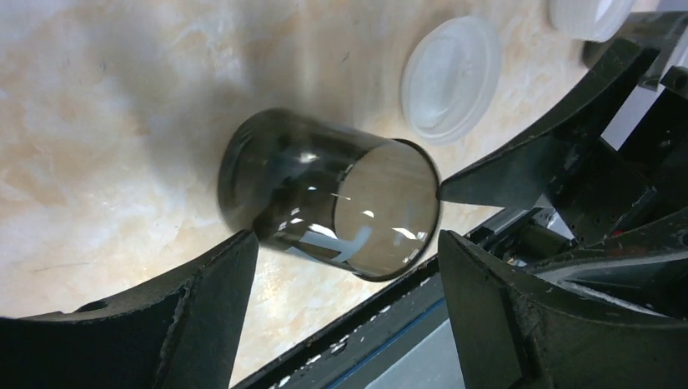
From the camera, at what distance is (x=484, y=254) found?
0.113m

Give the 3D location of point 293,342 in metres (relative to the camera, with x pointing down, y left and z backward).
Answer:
(0.126, 0.043, -0.305)

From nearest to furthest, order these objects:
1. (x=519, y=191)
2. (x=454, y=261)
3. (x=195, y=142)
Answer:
(x=454, y=261), (x=195, y=142), (x=519, y=191)

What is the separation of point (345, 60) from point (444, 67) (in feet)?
0.323

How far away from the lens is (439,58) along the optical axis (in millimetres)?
264

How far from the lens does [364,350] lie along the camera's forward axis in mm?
394

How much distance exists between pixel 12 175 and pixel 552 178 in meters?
0.256

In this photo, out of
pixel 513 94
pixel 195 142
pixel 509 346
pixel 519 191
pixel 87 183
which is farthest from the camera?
pixel 513 94

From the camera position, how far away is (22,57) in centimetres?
12.4

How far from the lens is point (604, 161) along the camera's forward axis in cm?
19.0

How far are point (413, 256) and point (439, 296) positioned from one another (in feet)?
1.015

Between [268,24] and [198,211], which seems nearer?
[268,24]

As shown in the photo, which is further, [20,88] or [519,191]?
[519,191]

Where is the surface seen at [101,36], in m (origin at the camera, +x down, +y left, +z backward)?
(-0.060, 0.092, -0.135)

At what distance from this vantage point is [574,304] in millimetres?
75

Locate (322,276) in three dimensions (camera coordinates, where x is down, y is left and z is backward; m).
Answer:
(0.066, 0.017, -0.289)

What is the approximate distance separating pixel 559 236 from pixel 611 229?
1.234 ft

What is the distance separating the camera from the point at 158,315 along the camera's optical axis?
0.073 metres

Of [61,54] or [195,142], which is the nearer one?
[61,54]

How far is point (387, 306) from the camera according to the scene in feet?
1.270

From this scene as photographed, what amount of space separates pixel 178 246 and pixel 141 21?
112 mm

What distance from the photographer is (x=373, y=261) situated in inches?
6.79

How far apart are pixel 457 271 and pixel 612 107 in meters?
0.132
